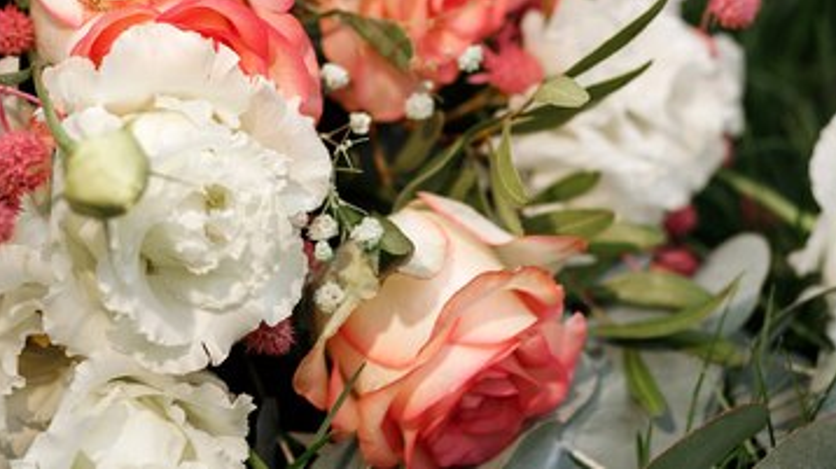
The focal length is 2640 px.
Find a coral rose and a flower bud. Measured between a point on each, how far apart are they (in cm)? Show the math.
Coral rose: at (194, 5), depth: about 45.6 cm
Flower bud: at (106, 173), depth: about 41.9 cm
Difference in the image plane: about 2.9 cm
Depth difference = 45.6 - 41.9 = 3.7 cm
Total distance = sqrt(difference in the image plane^2 + depth difference^2) = sqrt(2.9^2 + 3.7^2) = 4.7 cm
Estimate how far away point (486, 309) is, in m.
0.469
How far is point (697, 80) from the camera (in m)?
0.534
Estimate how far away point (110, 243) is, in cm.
43.8
